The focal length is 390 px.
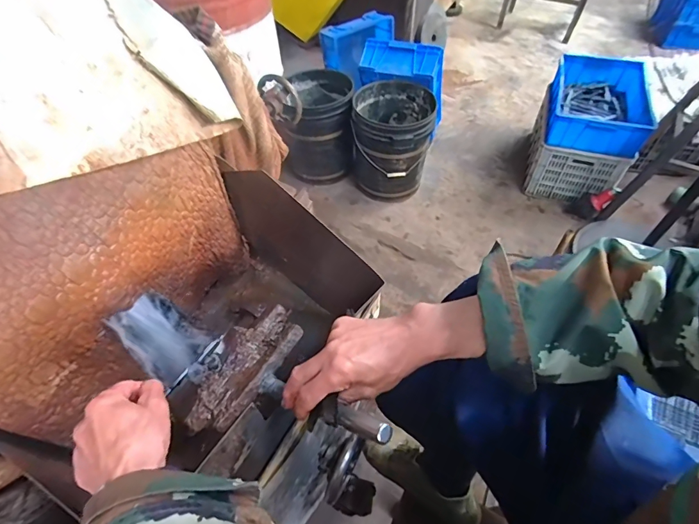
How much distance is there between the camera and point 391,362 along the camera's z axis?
38.4cm

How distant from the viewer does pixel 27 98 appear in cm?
40.5

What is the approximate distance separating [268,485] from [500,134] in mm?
2403

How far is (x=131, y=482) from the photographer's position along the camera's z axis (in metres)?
0.284

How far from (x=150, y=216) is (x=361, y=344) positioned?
345 millimetres

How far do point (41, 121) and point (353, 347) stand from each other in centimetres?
40.7

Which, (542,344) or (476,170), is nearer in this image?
(542,344)

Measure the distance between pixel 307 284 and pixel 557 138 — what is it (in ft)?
4.836

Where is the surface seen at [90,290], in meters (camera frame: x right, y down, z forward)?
(-0.311, 0.034, 0.466)

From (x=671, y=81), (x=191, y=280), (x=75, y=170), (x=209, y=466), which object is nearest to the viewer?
(x=209, y=466)

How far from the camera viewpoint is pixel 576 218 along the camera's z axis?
187.6 cm

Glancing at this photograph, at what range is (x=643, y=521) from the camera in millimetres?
261

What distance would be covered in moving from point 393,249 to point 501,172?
2.706 feet

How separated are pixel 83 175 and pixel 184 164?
0.449ft

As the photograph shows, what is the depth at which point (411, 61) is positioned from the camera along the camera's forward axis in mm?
1793

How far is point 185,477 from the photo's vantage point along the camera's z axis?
0.973 ft

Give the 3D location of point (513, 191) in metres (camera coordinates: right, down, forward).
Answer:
(0.829, -0.358, 2.006)

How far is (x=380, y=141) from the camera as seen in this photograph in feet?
5.454

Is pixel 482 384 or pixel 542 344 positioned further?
pixel 482 384

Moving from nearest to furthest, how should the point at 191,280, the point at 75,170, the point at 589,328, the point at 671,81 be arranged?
the point at 589,328 → the point at 75,170 → the point at 191,280 → the point at 671,81

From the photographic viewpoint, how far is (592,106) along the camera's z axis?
6.150 ft

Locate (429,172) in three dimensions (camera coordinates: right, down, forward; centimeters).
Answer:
(42.1, -47.0, 208.0)

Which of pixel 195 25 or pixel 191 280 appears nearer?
pixel 195 25
